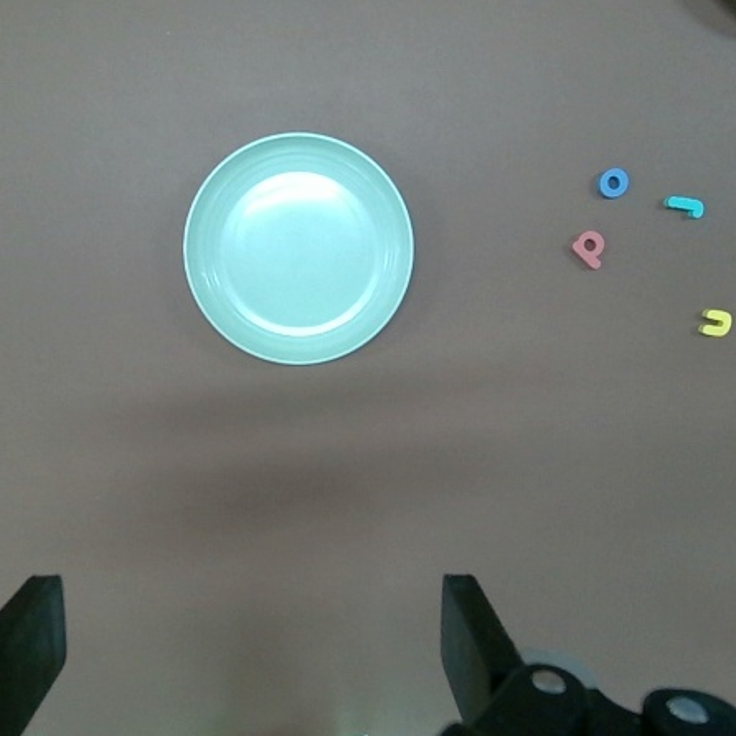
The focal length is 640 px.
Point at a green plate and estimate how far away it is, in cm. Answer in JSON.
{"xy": [299, 250], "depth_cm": 56.7}
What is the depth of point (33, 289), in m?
0.578
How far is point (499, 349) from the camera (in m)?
0.586
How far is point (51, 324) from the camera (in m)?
0.584
